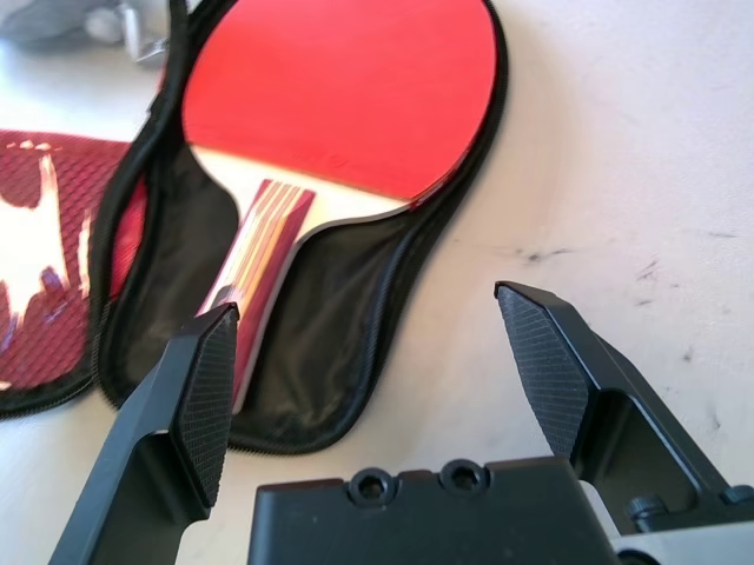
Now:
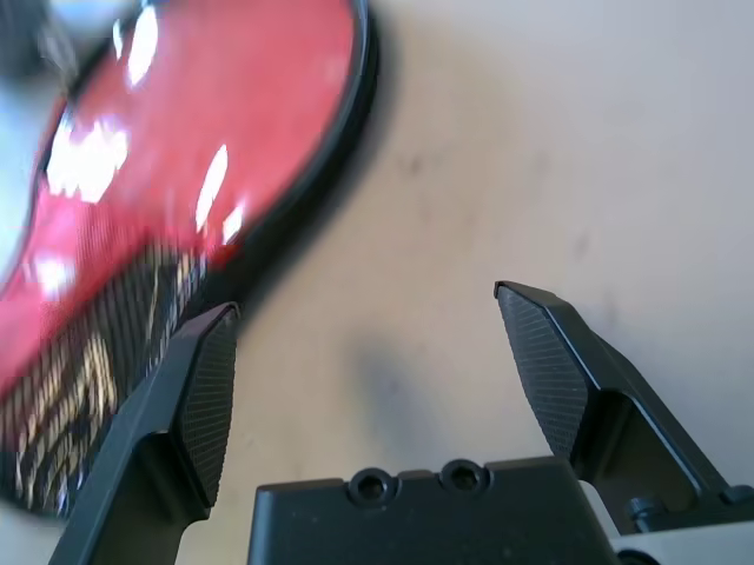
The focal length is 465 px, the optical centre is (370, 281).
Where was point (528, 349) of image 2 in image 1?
on the gripper
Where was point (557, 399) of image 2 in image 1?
on the gripper
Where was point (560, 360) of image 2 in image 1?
on the gripper
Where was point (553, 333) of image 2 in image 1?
on the gripper
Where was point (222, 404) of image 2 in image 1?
on the gripper
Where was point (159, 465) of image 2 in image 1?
on the gripper
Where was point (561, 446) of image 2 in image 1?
on the gripper
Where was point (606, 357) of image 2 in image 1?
on the gripper
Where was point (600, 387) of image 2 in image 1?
on the gripper
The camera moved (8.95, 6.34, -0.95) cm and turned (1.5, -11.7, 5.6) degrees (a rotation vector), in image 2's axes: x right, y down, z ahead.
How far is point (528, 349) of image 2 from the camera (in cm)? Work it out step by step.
Same point in image 1: it moves with the camera, so can't triangulate
Depth ≈ 11.1 cm
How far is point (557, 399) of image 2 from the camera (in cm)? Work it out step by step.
Same point in image 1: it moves with the camera, so can't triangulate
Depth ≈ 9.5 cm
